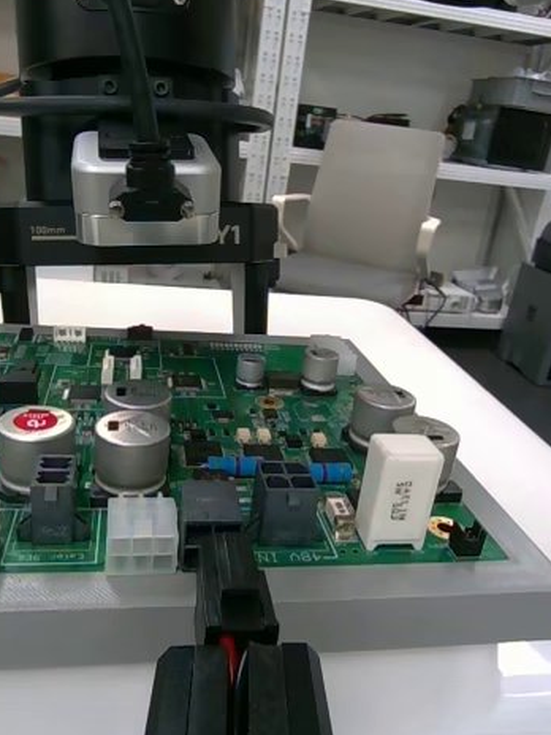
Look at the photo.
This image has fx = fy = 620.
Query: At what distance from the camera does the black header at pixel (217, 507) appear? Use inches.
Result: The black header at pixel (217, 507) is at a depth of 4.9 in.
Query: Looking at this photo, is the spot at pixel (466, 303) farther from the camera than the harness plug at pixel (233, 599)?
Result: Yes
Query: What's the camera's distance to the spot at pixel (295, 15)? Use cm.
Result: The distance between the lens and the spot at pixel (295, 15) is 236.7 cm.
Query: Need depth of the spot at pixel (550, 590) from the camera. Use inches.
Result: The camera is separated from the spot at pixel (550, 590) by 5.1 in.
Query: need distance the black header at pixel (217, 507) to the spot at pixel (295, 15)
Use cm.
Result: The black header at pixel (217, 507) and the spot at pixel (295, 15) are 262.5 cm apart.
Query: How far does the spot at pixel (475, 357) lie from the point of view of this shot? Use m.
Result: The distance from the camera to the spot at pixel (475, 357) is 3.005 m.
